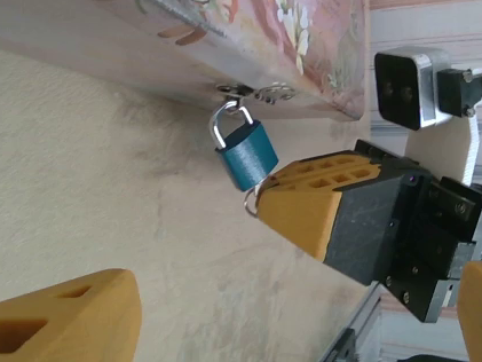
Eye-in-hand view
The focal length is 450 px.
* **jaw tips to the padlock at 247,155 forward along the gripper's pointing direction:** 103 mm.
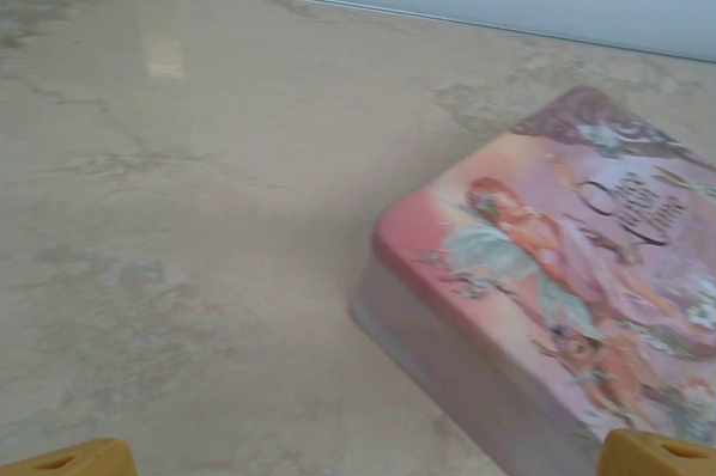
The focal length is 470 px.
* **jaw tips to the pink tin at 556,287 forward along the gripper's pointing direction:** 139 mm.
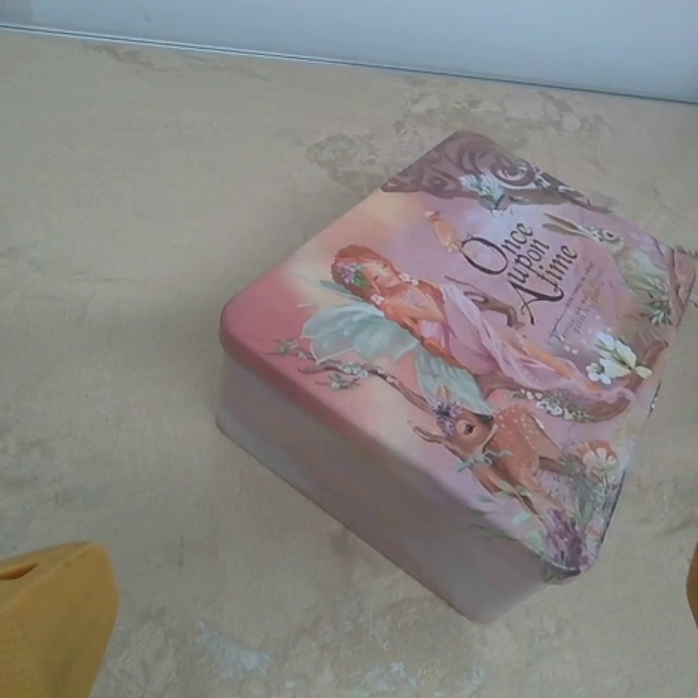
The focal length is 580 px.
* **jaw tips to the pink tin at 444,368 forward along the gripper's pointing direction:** 155 mm.
